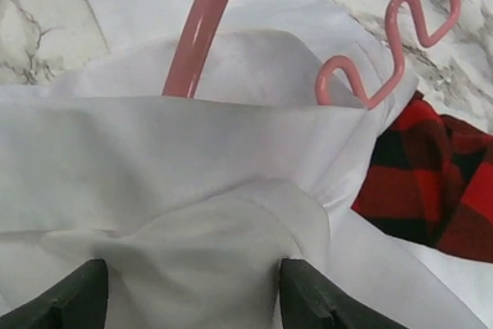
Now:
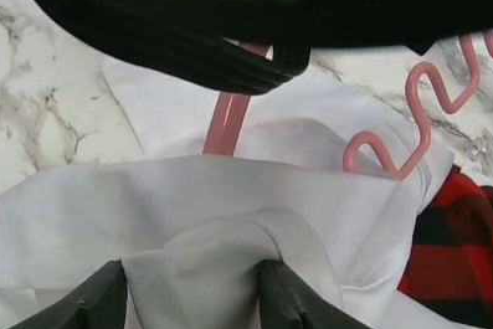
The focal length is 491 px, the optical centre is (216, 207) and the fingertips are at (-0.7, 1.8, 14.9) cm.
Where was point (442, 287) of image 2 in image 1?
[390, 206]
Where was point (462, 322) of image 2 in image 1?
[404, 238]
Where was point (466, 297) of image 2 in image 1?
[411, 216]
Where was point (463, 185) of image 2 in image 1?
[423, 112]
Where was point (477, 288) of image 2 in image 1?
[422, 209]
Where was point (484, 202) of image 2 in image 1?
[440, 130]
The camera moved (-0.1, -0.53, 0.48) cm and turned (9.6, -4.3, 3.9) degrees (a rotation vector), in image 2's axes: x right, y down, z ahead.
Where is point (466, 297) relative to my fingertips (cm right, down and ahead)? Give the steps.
Match in image 1: (411, 216)
Lens distortion: small, but the point shifts too little to triangulate reliably
Depth ≈ 25.0 cm
Right of the camera ≈ 12.9 cm
Down from the camera ≈ 4.6 cm
From the fingertips = (right, down, depth) - fingertips = (12.9, 4.6, 25.0) - (-0.7, 1.8, 14.9) = (13.6, 2.8, 10.1) cm
Would closing now pinch that exact spot? no
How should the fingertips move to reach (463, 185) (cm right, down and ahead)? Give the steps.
Match in image 1: (423, 112)
Lens distortion: small
Corrected for the turn = (423, 112) rotated by (-9.6, 4.3, -3.9) degrees = (459, 178)
Disparity in y = 178 - 185 = -7 px, too small to triangulate
Depth ≈ 30.3 cm
Right of the camera ≈ 15.4 cm
Down from the camera ≈ -1.3 cm
From the fingertips = (right, down, depth) - fingertips = (15.4, -1.3, 30.3) - (-0.7, 1.8, 14.9) = (16.1, -3.1, 15.4) cm
Would closing now pinch that exact spot? no
